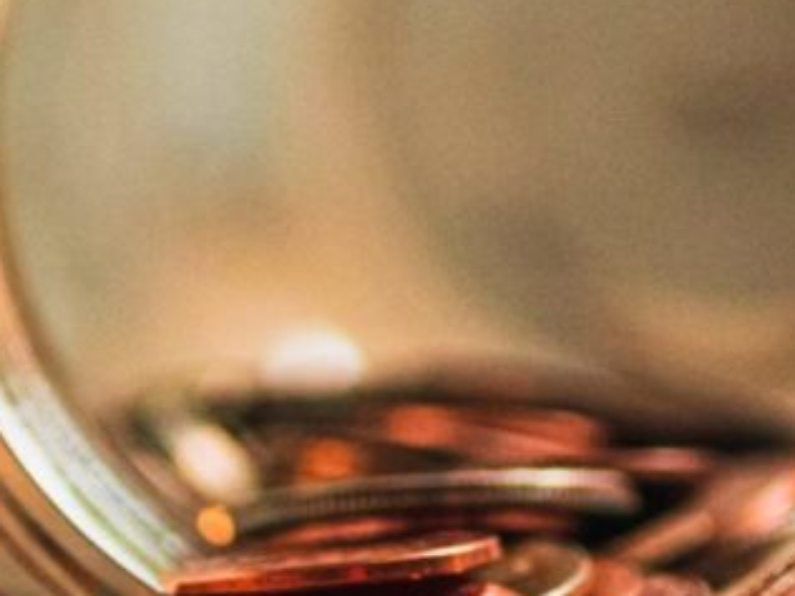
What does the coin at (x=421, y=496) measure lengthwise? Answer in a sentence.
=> Measured end to end, the coin at (x=421, y=496) is approximately 2.5 centimeters.
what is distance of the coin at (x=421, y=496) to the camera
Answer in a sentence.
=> Judging by eye, the coin at (x=421, y=496) is 22.1 centimeters from the camera.
